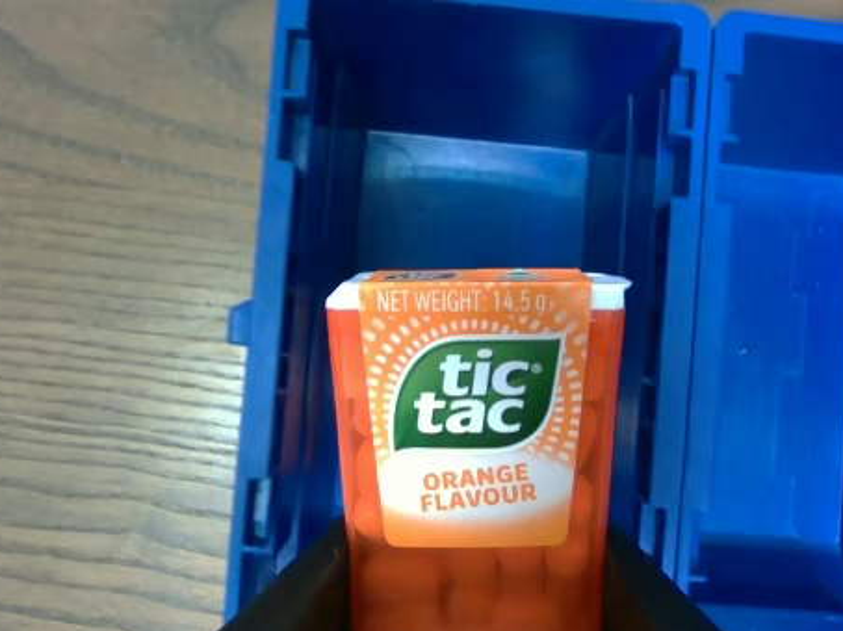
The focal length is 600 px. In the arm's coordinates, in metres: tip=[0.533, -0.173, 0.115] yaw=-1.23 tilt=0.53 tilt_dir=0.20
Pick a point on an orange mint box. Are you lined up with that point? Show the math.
Orange mint box: pixel (478, 437)
Spot straight below the gripper: (467, 557)
Offset right in the picture ≈ 0.000 m
Offset up in the picture ≈ 0.020 m
Picture right, in the arm's axes = (cos(yaw), sin(yaw)) = (cos(-1.23), sin(-1.23)) = (0.334, -0.942)
Picture up, in the arm's axes = (-sin(yaw), cos(yaw)) = (0.942, 0.334)
Move = offset right · picture right + offset up · picture up = 0.000 · (0.334, -0.942) + 0.020 · (0.942, 0.334) = (0.019, 0.007) m
New position = tip + move = (0.533, -0.173) + (0.019, 0.007) = (0.552, -0.166) m
Distance to move = √(0.019² + 0.007²) = 0.02025 m
Lined up (within 0.02 m)? 0.02025 ≥ 0.02, so no
